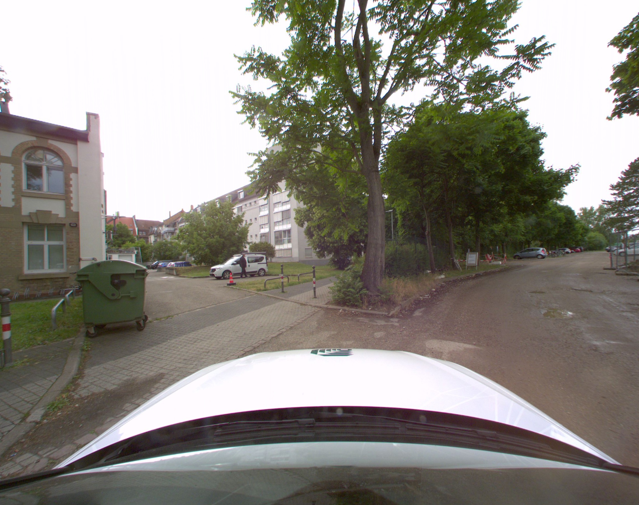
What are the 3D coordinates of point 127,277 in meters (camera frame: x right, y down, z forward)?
(-3.81, 0.50, 5.14)

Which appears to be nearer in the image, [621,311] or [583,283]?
[621,311]

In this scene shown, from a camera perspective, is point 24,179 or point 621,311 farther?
point 24,179

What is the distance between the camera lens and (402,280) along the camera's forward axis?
775cm

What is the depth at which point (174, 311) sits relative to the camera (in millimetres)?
7130

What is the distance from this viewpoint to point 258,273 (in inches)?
792

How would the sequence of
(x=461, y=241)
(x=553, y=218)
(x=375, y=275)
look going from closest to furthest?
(x=375, y=275) < (x=461, y=241) < (x=553, y=218)

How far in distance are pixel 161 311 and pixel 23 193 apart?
10528 mm

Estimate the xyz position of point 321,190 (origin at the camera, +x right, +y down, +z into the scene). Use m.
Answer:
(0.07, -1.69, 6.91)

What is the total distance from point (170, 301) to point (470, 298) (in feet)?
31.8

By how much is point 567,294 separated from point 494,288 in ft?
6.51

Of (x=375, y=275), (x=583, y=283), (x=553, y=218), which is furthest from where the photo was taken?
(x=553, y=218)

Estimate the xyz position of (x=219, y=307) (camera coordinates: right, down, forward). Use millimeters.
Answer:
(-2921, 1586, 7503)

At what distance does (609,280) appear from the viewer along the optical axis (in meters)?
9.55

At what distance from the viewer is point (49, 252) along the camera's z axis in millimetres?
12261

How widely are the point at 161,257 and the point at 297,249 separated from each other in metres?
49.8

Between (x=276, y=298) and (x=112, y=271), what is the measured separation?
15.4 feet

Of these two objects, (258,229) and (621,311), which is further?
(258,229)

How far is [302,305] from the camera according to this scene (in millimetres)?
7241

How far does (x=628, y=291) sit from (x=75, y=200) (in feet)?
72.2

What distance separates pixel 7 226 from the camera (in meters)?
11.3

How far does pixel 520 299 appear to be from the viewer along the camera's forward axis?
6961mm

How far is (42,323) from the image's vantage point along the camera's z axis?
558cm
